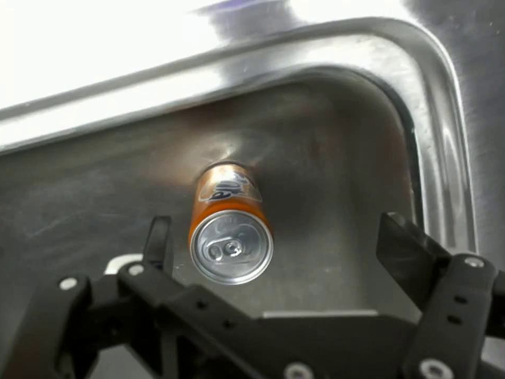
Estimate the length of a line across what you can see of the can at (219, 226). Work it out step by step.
Actual span ≈ 4.8 cm
Opposite edges: (189, 235), (263, 214)
Span in the image = √((263 − 189)² + (235 − 214)²) = 77 px
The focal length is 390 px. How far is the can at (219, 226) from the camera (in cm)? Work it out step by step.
Depth = focal length × actual span ÷ span in the image = 390 × 4.8 ÷ 77 = 24.3 cm
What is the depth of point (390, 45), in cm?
18.5
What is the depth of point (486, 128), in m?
0.196
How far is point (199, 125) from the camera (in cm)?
30.8
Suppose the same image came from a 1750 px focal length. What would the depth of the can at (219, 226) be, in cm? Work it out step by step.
Depth = focal length × actual span ÷ span in the image = 1750 × 4.8 ÷ 77 = 109.1 cm
